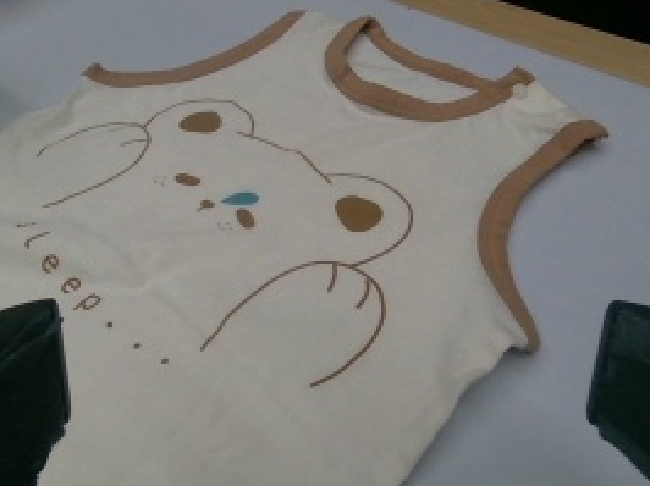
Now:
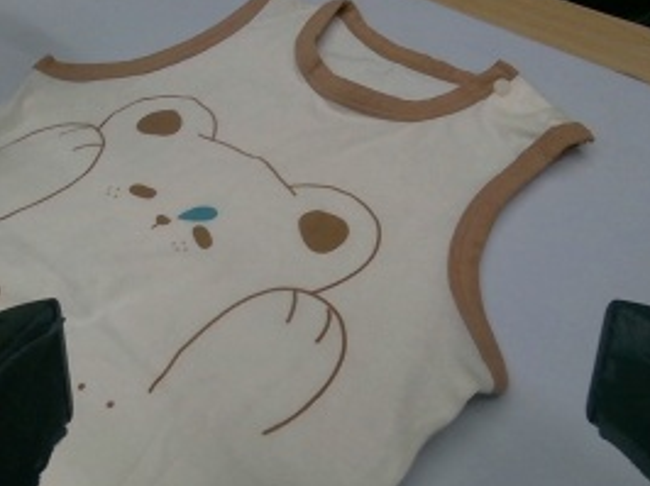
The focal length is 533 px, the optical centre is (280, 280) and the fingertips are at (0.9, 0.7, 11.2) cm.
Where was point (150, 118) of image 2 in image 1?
[192, 118]
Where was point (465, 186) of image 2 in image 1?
[489, 175]
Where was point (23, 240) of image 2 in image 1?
[78, 220]
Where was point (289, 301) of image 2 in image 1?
[329, 273]
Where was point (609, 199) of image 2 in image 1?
[626, 186]
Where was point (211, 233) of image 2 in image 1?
[253, 215]
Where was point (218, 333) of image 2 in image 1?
[264, 300]
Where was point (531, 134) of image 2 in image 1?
[550, 131]
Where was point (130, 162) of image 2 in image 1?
[175, 155]
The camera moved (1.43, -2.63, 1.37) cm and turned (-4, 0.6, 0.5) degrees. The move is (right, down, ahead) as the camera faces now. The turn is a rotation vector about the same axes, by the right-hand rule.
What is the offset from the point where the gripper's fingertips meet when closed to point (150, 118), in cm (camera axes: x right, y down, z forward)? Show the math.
Same point in image 1: (192, 118)
Lens distortion: small
With the camera's turn undone = (192, 118) rotated by (4, -0.6, -0.5) degrees = (182, 77)
Parallax in y = 77 - 118 = -41 px
Pixels from centre = 77 - 280 = -203 px
Depth = (focal length * move down - pixels from centre * move ahead) / parallax = (533 * (-2.63) - (-203) * 1.37) / (-41) = (-1401.79 - (-278.11)) / (-41) = -1123.68 / (-41) = 27.4 cm
Right of the camera = (x - centre x) * depth / focal length = (150 - 280) * 27.4 / 533 = -6.7 cm
Down from the camera = (y - centre y) * depth / focal length = (118 - 280) * 27.4 / 533 = -8.3 cm
From the fingertips = (right, down, depth) - fingertips = (-6.7, -8.3, 27.4) - (0.9, 0.7, 11.2) = (-7.6, -9.0, 16.2) cm
Between the fingers? no
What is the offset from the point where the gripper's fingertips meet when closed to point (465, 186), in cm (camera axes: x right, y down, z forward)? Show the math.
Same point in image 1: (489, 175)
Lens distortion: small
With the camera's turn undone = (489, 175) rotated by (4, -0.6, -0.5) degrees = (485, 134)
Parallax in y = 134 - 186 = -52 px
Pixels from centre = 134 - 280 = -146 px
Depth = (focal length * move down - pixels from centre * move ahead) / parallax = (533 * (-2.63) - (-146) * 1.37) / (-52) = (-1401.79 - (-200.02)) / (-52) = -1201.77 / (-52) = 23.1 cm
Right of the camera = (x - centre x) * depth / focal length = (465 - 280) * 23.1 / 533 = 8.0 cm
Down from the camera = (y - centre y) * depth / focal length = (186 - 280) * 23.1 / 533 = -4.1 cm
From the fingertips = (right, down, depth) - fingertips = (8.0, -4.1, 23.1) - (0.9, 0.7, 11.2) = (7.1, -4.8, 11.9) cm
Between the fingers? no
